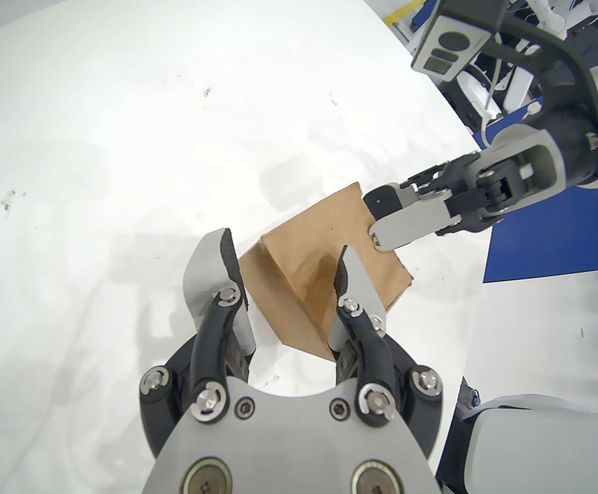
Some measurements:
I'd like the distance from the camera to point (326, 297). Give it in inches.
4.8 in

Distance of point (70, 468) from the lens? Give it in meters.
0.111 m

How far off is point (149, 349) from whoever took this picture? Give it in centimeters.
14.4 cm

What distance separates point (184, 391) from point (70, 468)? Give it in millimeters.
132 mm

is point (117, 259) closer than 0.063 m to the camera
no

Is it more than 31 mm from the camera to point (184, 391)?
yes

